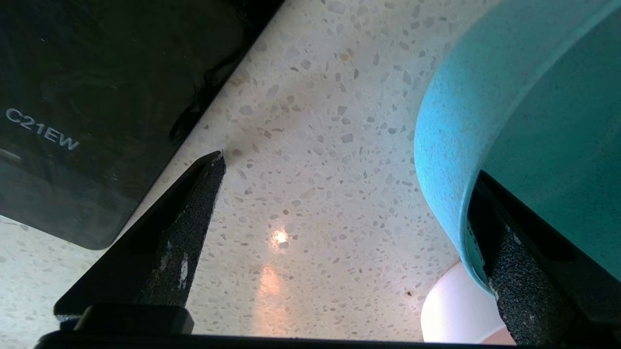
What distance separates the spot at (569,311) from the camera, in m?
0.063m.
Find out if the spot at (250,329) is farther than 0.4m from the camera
No.
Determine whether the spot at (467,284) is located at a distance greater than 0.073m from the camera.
Yes.
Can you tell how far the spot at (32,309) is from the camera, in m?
0.140m.
